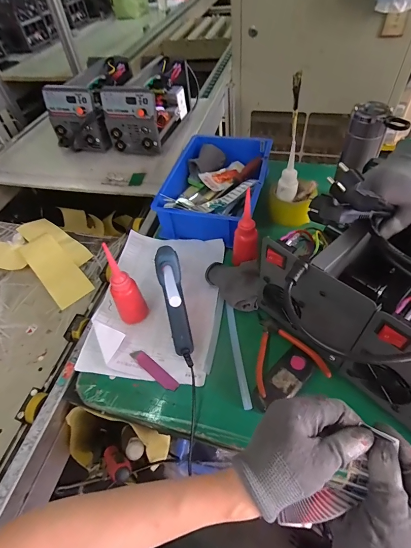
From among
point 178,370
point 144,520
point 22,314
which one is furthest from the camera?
point 22,314

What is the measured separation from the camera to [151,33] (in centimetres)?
198.2

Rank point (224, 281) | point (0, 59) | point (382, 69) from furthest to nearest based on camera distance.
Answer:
point (0, 59)
point (382, 69)
point (224, 281)

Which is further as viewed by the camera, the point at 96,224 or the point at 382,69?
the point at 382,69

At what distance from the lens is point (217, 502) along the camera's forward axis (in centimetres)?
24.8

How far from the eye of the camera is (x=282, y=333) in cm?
47.1

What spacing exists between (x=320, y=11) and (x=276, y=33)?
0.177 m

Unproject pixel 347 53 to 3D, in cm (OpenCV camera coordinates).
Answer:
(58.7, -91.0, 125.8)

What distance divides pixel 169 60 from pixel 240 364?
3.164 ft

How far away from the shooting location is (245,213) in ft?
1.661

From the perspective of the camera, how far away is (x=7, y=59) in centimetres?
176.6

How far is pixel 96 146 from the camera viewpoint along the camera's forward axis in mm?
959

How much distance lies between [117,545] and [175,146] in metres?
0.969

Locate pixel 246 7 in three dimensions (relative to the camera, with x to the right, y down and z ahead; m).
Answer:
(0.161, -1.051, 1.204)

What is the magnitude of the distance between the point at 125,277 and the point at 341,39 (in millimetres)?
1400

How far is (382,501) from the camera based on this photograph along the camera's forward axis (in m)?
0.241

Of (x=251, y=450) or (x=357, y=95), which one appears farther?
(x=357, y=95)

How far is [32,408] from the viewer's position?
1.586ft

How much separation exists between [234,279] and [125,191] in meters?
0.459

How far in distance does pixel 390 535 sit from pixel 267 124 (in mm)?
1638

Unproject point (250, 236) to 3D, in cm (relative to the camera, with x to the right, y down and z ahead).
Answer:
(8.0, -6.6, 53.4)

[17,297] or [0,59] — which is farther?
[0,59]

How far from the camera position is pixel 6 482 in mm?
404
